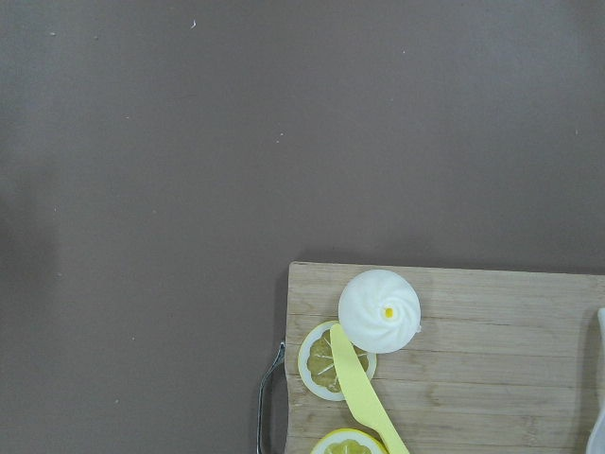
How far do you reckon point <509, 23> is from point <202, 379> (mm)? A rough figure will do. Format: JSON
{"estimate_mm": 398}
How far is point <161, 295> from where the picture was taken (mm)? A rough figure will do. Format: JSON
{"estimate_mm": 353}
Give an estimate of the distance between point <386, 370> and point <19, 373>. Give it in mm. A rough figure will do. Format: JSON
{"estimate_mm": 286}
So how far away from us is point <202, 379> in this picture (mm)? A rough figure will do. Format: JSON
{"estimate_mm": 346}
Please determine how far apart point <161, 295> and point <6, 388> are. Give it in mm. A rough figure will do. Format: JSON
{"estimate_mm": 139}
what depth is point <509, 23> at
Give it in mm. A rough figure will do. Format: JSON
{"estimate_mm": 384}
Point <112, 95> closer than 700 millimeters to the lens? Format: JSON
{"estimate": true}
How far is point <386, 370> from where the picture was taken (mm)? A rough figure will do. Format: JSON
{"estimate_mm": 334}
